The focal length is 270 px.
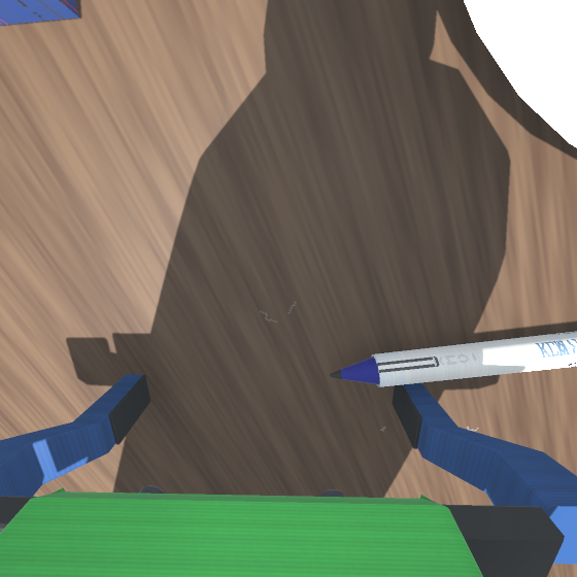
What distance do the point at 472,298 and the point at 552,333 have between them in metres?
0.034

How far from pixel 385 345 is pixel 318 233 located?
4.8 centimetres

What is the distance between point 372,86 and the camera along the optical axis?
0.239ft

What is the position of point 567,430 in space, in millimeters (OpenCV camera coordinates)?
(113, 57, 108)

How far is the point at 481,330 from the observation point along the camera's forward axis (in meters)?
0.095

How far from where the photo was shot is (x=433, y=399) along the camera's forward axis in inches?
3.55

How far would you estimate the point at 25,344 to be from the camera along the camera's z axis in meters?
0.102

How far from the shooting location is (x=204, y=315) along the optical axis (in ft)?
0.315

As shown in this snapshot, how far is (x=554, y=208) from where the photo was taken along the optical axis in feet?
0.268

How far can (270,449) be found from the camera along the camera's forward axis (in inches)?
4.56

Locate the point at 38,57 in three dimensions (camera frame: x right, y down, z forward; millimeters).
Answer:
(-68, -63, 73)

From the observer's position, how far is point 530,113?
0.074 metres

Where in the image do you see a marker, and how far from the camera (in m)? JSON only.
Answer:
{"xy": [465, 361], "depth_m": 0.088}
